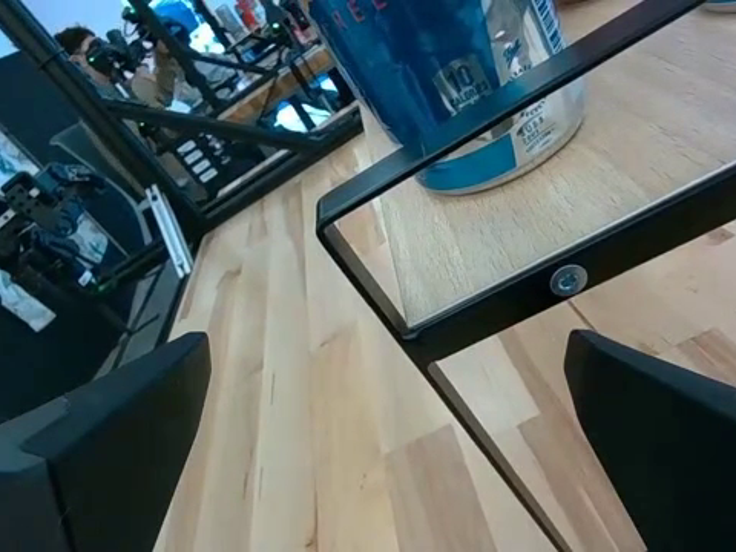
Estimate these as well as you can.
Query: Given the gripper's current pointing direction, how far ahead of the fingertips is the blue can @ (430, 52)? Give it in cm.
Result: About 13.7 cm
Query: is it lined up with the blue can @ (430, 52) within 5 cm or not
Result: No
